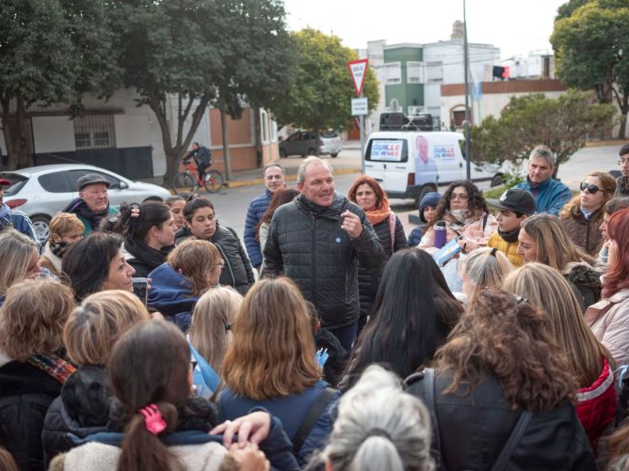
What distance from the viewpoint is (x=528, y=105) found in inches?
656

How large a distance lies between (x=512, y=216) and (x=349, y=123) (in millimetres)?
29592

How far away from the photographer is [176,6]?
2111 cm

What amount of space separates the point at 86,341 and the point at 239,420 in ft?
2.47

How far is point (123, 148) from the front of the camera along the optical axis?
26242 millimetres

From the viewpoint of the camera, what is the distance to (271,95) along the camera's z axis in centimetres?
2442

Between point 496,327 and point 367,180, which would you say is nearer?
point 496,327

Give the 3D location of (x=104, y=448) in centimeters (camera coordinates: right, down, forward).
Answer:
(-72, 73, 230)

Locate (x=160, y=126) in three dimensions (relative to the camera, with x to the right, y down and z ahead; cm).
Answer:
(-580, -412, 2542)

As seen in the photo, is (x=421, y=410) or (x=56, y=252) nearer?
(x=421, y=410)

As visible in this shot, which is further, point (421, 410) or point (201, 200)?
point (201, 200)

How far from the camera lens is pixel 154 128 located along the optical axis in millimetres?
27265

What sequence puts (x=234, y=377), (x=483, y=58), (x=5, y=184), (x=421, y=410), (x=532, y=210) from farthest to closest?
1. (x=483, y=58)
2. (x=5, y=184)
3. (x=532, y=210)
4. (x=234, y=377)
5. (x=421, y=410)

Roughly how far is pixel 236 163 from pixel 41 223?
17.6 m

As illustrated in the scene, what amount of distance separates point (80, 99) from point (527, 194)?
1884cm

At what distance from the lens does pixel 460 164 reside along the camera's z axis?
738 inches

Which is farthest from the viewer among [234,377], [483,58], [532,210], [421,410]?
[483,58]

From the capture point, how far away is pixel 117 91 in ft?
84.0

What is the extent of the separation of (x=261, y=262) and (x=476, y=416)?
15.0 feet

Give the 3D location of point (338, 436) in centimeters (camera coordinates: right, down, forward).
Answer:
(7, 55, 182)

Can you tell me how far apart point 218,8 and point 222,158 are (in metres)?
9.06

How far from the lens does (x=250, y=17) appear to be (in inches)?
918

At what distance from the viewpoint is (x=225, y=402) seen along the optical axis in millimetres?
2762
